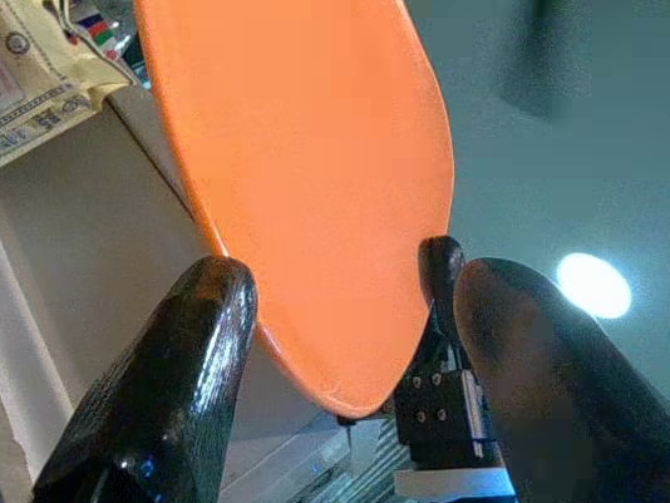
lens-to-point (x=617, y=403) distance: 0.063 m
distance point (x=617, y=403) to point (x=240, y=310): 0.055 m
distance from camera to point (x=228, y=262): 0.092 m
